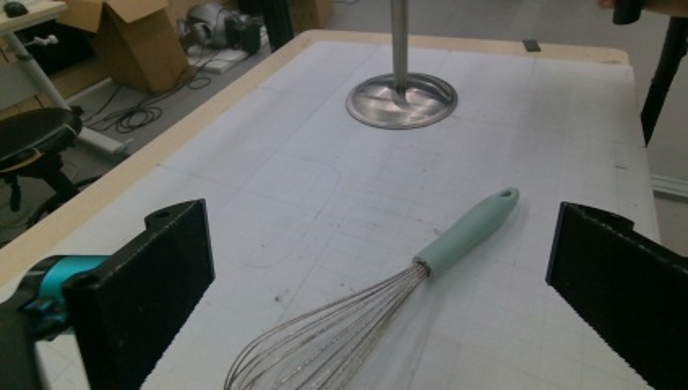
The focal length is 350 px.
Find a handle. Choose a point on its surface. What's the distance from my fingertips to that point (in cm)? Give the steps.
Where the fingertips would meet: at (374, 218), depth ≈ 11.4 cm
Handle: at (484, 218), depth ≈ 29.0 cm
Forward = object depth - fingertip depth = 29.0 - 11.4 = 17.6 cm
Right of the fingertips ≈ 10.6 cm
Down from the fingertips ≈ 1.2 cm
Total distance = √(forward² + right² + down²) = √(17.6² + 10.6² + 1.2²) = 20.6 cm
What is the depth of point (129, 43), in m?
1.837
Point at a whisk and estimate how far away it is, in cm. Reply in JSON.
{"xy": [309, 353], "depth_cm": 24.8}
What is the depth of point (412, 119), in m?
0.438
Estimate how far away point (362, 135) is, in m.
0.430
